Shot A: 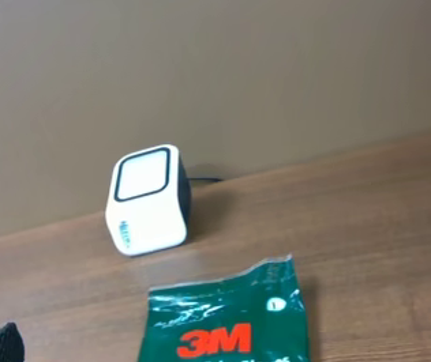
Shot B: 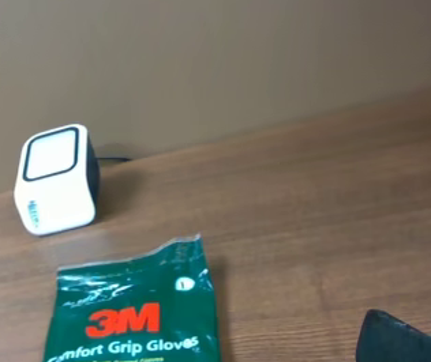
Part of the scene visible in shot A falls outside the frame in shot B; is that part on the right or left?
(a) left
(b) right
(a) left
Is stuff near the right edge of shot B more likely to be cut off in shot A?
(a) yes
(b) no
(a) yes
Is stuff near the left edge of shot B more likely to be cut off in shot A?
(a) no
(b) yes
(a) no
